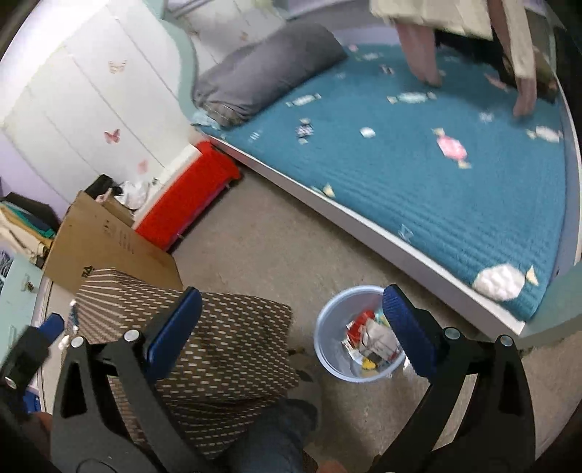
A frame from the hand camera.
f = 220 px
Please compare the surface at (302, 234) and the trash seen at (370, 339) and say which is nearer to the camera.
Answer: trash seen at (370, 339)
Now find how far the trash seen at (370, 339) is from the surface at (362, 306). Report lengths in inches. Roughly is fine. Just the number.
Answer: 4
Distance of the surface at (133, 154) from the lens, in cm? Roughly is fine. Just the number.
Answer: 126
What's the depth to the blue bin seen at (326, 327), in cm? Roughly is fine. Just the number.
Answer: 57
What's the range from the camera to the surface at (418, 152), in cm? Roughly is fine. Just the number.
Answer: 47
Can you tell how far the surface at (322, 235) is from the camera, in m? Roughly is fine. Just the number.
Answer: 1.00
